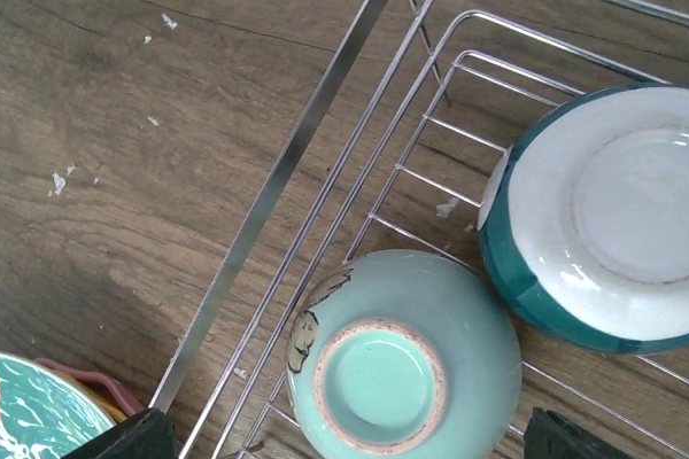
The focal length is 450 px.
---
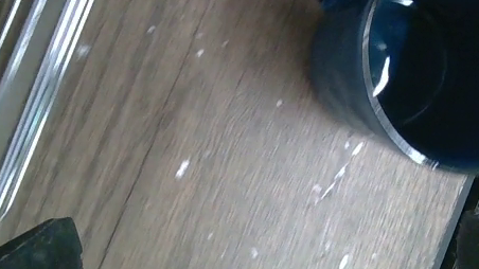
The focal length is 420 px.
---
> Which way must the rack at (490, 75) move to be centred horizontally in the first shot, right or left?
left
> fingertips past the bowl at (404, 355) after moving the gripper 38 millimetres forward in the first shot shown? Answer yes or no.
no
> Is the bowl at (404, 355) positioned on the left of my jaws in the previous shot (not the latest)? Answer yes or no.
no
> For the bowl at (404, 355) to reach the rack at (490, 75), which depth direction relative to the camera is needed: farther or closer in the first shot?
farther
